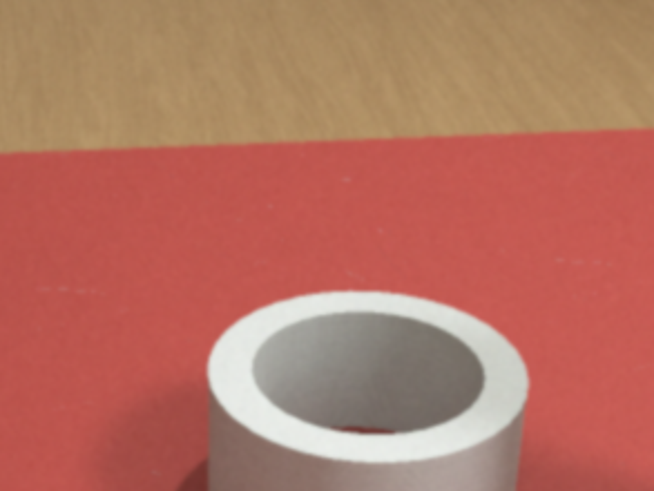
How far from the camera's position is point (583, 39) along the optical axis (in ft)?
8.989

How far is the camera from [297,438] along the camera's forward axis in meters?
0.468

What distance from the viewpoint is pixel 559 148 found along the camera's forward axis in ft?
2.591

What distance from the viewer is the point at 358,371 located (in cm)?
55.0

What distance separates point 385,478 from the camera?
0.462 m

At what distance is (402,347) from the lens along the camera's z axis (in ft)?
1.778

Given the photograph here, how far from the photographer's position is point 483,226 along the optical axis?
70.8 centimetres

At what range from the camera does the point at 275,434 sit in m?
0.470

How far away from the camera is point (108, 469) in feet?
1.744
